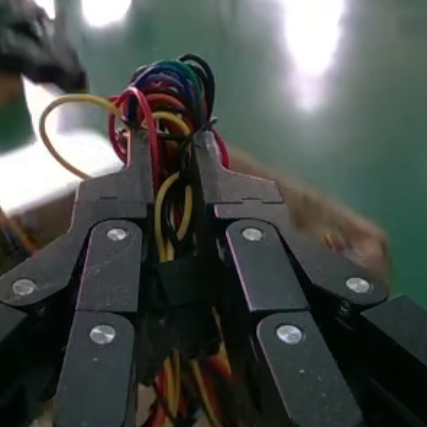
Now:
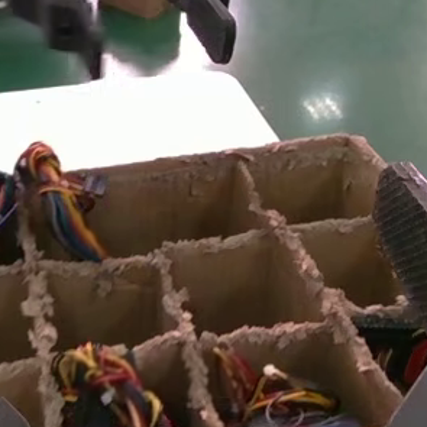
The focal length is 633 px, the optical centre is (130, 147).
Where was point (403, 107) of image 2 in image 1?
[243, 133]
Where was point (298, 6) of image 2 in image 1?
[131, 68]
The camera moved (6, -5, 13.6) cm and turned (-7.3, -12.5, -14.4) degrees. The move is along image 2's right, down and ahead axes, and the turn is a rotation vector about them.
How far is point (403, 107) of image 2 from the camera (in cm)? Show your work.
Match in image 1: (243, 133)
Lens distortion: small
Without the rotation = (243, 133) rotated by (7.3, 12.5, 14.4) degrees = (405, 98)
Disparity in y = 98 - 107 = -9 px, too small to triangulate
Depth ~ 261.9 cm
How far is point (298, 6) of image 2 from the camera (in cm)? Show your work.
Match in image 1: (131, 68)
Lens distortion: small
Without the rotation = (131, 68) rotated by (7.3, 12.5, 14.4) degrees = (303, 2)
Disparity in x = 303 - 298 = 5 px, too small to triangulate
Depth ~ 346.2 cm
